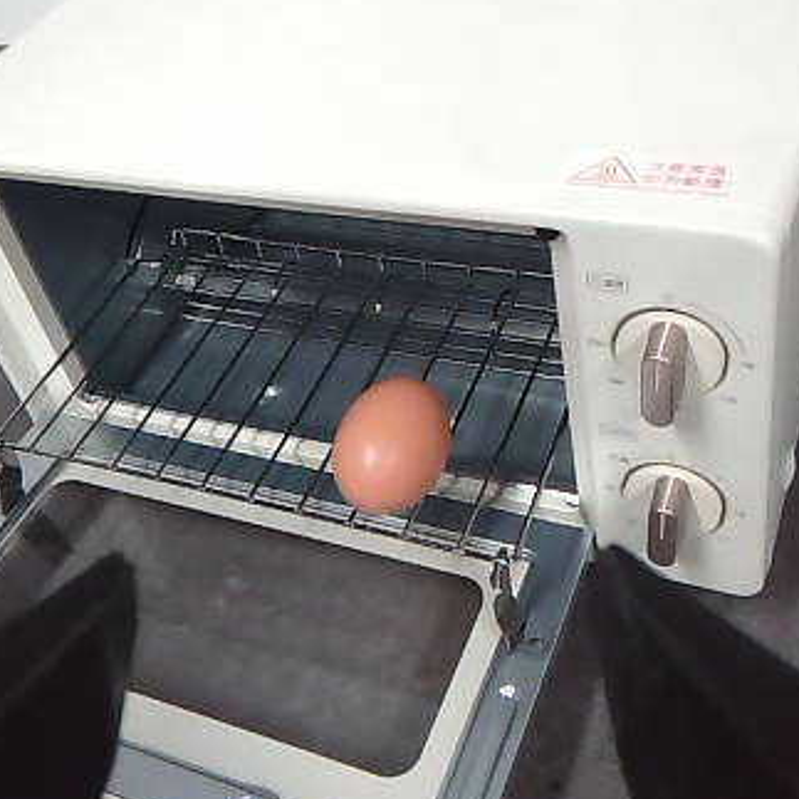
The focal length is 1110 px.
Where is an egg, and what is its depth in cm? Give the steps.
Pixel: (394, 434)
Edge pixels: (360, 508), (423, 382)
Span in pixels = √((423 - 360)² + (508 - 382)²) = 141 px
Physical span ≈ 5.7 cm
Depth = focal length × physical span / span in pixels = 1110 × 5.7 / 141 = 44.9 cm
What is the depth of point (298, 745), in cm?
45.2
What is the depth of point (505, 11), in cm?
45.2
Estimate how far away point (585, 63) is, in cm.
41.0
